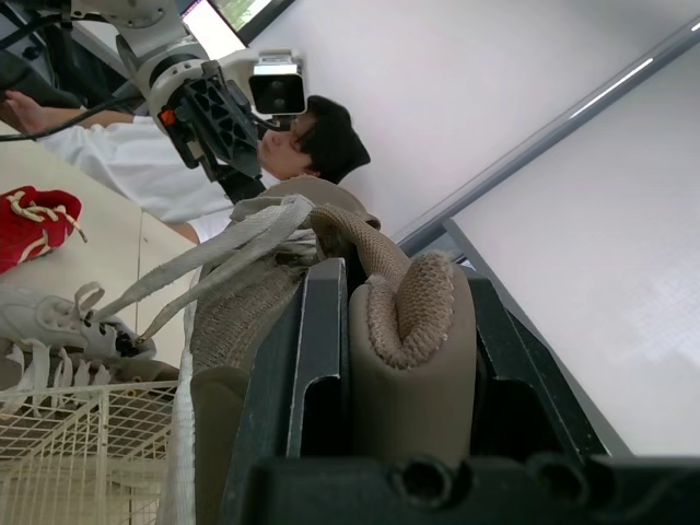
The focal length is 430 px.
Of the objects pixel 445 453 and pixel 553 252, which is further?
pixel 553 252

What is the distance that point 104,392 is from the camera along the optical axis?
26.9 centimetres

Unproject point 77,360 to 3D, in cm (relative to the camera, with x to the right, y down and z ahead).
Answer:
(-22.4, 8.2, 35.0)

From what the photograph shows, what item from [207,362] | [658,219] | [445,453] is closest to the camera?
[445,453]

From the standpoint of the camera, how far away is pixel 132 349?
399 millimetres

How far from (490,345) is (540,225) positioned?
0.988m

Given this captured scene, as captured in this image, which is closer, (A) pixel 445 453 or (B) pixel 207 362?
(A) pixel 445 453

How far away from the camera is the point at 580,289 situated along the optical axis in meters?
0.914

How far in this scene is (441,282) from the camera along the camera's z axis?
0.225ft

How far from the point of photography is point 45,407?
265 millimetres

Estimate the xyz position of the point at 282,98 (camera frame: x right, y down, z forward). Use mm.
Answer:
(-51, -124, 329)

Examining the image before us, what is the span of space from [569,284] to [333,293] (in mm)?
975

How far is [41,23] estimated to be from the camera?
11.53 inches

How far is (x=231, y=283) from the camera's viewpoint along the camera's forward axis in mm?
123

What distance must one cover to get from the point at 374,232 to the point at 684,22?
115.9cm

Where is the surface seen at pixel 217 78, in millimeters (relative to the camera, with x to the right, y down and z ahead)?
(-92, -127, 298)

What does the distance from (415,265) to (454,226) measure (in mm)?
983

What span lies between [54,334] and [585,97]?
3.496 feet

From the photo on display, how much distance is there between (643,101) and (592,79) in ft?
0.381

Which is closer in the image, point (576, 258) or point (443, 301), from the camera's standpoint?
point (443, 301)

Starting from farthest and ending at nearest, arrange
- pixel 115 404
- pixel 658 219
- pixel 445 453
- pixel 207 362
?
pixel 658 219, pixel 115 404, pixel 207 362, pixel 445 453

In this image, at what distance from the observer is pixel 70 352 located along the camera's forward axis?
35.8 cm

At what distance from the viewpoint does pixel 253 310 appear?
0.114 meters
